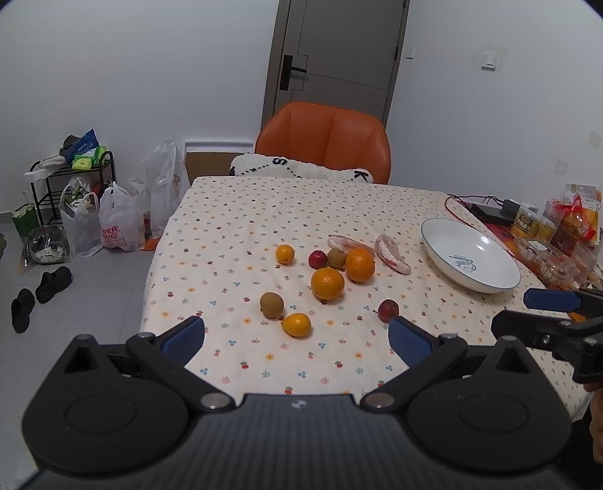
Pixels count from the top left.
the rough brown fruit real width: 2.5 centimeters.
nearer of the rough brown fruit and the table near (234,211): The rough brown fruit.
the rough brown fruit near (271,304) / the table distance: 24.1 centimeters.
